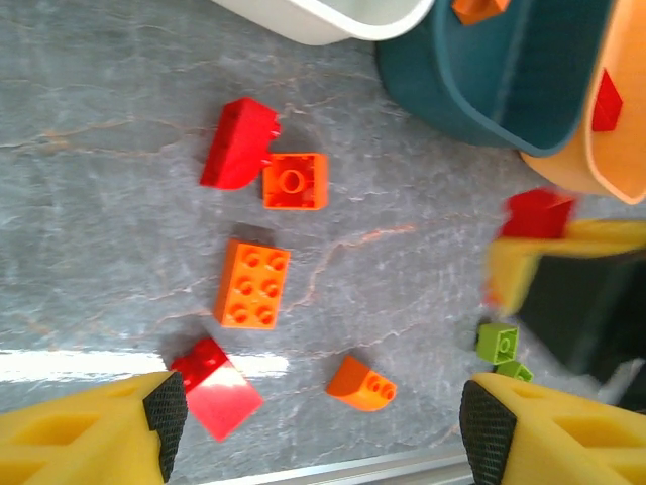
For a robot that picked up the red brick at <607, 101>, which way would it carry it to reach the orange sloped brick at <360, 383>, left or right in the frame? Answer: left
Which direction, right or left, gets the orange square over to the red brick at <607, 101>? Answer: right
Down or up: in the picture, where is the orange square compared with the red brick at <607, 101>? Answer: down
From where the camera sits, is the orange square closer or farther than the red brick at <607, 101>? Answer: closer
